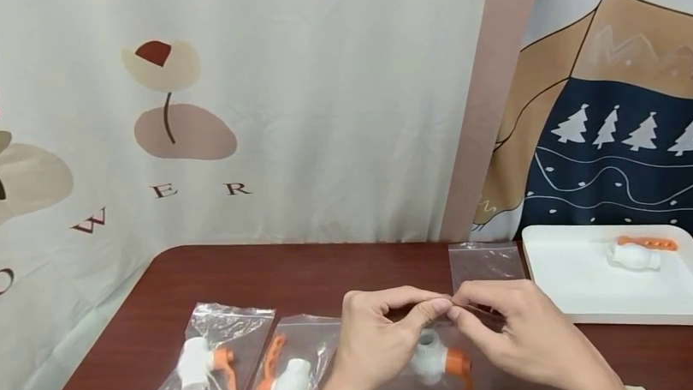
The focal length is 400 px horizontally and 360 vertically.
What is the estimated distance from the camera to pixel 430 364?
1.382ft

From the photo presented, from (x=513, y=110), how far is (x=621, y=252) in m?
0.320

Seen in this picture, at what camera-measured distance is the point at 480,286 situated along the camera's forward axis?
363 mm

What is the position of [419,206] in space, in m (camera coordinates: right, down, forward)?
(0.122, 0.022, 0.666)

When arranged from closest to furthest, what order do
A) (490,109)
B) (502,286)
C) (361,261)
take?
(502,286)
(490,109)
(361,261)

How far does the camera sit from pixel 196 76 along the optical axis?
1.787ft

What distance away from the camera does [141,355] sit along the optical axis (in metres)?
0.635

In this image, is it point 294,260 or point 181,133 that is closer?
point 181,133

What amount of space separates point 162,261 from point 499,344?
0.650m

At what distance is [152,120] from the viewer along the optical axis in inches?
23.64

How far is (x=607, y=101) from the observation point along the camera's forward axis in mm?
512

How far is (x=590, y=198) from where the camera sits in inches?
24.79

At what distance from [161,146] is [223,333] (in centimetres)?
32.0

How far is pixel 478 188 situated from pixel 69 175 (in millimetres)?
575

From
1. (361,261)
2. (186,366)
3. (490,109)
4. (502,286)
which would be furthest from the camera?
(361,261)

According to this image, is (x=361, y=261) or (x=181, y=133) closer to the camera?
(x=181, y=133)

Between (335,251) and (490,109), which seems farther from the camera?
(335,251)

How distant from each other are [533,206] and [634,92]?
0.817ft

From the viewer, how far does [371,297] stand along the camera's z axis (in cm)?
37.6

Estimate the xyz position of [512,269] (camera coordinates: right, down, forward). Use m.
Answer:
(0.281, 0.139, 0.660)

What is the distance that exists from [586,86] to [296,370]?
55.9 centimetres

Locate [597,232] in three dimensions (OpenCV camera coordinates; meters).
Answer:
(0.433, 0.073, 0.655)

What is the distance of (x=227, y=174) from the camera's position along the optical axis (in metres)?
0.667
